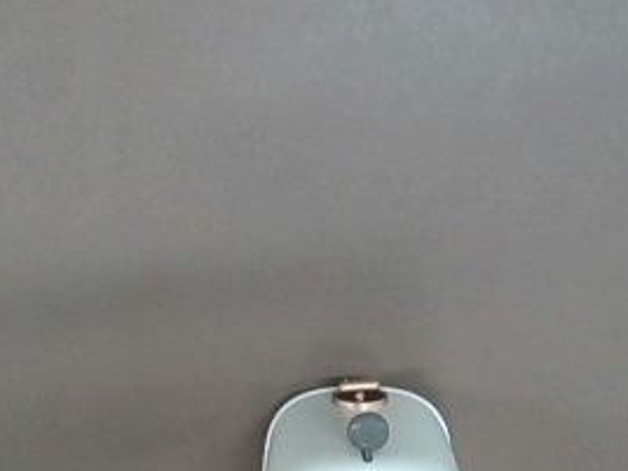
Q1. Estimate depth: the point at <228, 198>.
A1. Looks like 65.1 centimeters.

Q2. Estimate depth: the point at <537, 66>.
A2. Looks like 63.2 centimeters.

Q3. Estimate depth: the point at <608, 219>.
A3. Looks like 64.6 centimeters.

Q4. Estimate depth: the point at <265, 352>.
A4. Looks like 66.7 centimeters.

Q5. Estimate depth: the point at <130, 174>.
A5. Looks like 65.0 centimeters.

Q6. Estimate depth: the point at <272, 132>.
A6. Looks like 64.3 centimeters.

